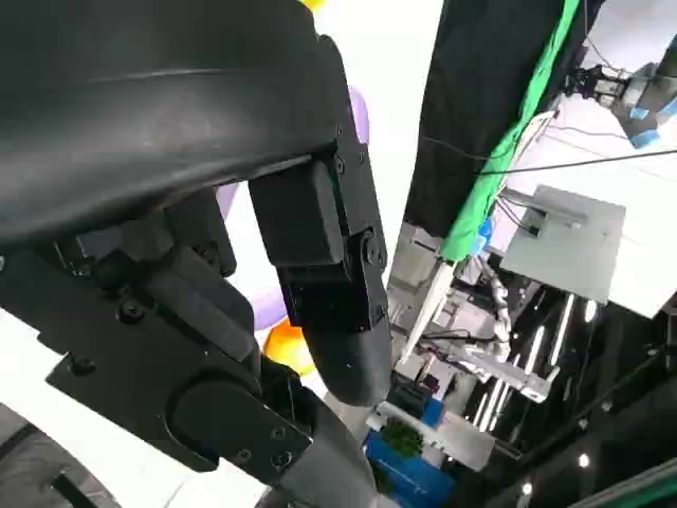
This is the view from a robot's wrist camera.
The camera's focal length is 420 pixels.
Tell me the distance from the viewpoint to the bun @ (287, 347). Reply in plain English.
Around 37.6 centimeters.
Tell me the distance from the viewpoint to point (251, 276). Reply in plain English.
Around 33.6 centimeters.
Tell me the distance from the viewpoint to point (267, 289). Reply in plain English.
Around 36.2 centimeters.
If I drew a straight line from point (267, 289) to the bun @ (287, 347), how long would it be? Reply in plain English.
Straight line: 5.8 centimeters.
